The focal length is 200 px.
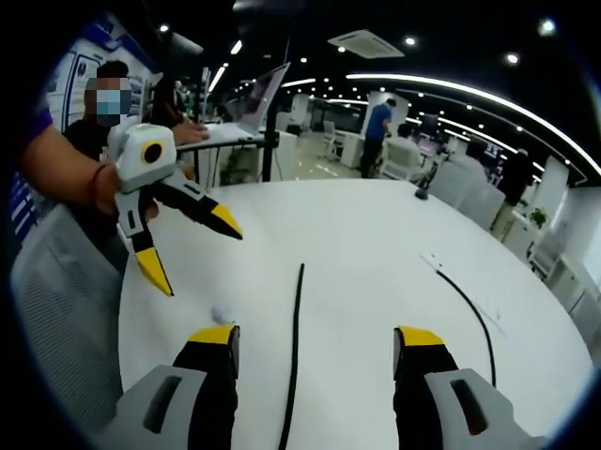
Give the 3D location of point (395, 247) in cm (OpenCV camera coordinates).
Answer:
(19.7, 3.0, 42.4)

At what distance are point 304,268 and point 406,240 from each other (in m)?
0.285

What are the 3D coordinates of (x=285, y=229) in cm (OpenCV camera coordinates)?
(-4.9, -1.0, 41.3)

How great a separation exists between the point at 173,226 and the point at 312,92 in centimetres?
659.2

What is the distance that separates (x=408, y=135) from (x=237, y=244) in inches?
112.95

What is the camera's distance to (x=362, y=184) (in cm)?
78.7

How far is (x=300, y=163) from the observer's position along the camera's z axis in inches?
157.67

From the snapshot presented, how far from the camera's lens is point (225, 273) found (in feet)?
0.932

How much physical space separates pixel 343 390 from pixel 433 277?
0.300 m

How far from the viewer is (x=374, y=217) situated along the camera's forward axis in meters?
0.530

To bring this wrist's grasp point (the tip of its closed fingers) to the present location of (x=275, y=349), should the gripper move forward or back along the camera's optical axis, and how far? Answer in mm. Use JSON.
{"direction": "forward", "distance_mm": 75}

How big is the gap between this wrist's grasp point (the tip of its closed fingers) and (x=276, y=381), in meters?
0.110

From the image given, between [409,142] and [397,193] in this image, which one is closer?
[397,193]

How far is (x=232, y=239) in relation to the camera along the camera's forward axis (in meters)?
0.357

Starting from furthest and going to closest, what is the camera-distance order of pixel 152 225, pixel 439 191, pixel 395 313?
pixel 439 191 > pixel 152 225 > pixel 395 313

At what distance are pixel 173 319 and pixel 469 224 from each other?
1.029m

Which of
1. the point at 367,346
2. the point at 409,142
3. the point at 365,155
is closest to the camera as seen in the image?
the point at 367,346

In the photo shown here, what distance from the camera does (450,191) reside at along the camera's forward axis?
950 mm

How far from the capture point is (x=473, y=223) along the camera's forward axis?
0.719m

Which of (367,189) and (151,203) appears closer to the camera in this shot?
(151,203)

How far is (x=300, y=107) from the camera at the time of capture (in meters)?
5.086

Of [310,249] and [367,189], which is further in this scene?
[367,189]

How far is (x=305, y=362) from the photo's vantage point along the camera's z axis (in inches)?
7.54

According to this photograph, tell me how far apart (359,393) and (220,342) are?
18.2 cm

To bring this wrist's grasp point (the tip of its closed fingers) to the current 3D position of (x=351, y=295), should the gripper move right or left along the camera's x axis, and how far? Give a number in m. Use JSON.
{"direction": "right", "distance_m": 0.060}

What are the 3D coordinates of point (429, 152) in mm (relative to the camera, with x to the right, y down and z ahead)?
(2106, -1437, 2815)

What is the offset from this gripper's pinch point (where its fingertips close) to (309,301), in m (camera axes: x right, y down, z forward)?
(-0.004, 0.033, 0.144)
